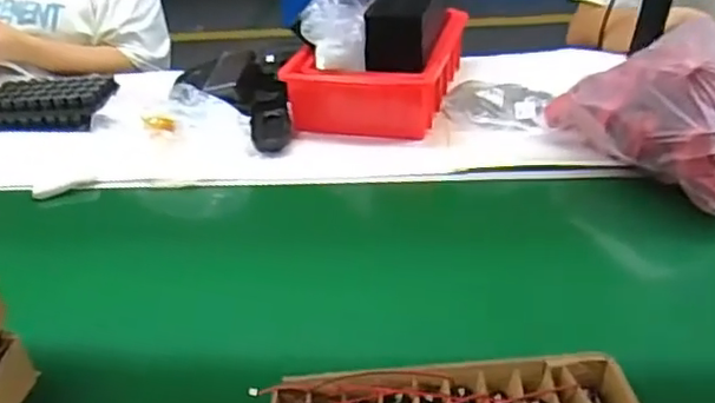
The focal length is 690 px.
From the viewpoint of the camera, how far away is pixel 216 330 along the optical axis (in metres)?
0.982

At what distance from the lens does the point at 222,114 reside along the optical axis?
939 millimetres

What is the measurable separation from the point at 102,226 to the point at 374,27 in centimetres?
44.8

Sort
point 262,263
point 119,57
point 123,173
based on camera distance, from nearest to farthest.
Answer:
point 123,173 < point 262,263 < point 119,57

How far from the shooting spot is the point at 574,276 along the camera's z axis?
3.121 ft

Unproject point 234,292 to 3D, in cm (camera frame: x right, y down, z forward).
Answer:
(-17.5, 13.0, 97.1)

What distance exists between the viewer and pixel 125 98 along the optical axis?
1.029m

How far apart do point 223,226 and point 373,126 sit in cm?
24.5

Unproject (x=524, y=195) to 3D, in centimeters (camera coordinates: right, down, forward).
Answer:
(22.8, -0.9, 95.0)

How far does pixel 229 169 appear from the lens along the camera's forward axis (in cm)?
86.6

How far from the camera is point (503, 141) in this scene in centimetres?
86.0

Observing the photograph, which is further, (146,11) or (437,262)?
(146,11)

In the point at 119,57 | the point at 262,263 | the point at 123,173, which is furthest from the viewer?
the point at 119,57

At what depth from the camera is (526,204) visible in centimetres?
95.3

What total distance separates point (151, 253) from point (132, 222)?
0.174ft

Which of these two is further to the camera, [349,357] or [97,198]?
[349,357]

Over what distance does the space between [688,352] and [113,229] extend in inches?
29.57

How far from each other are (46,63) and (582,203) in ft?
3.103

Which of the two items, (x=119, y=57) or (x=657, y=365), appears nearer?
(x=657, y=365)

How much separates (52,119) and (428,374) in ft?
2.485

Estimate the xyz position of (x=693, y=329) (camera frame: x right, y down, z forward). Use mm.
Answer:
(411, 157, 860)

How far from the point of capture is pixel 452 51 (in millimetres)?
1004

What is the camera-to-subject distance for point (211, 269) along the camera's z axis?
3.131ft
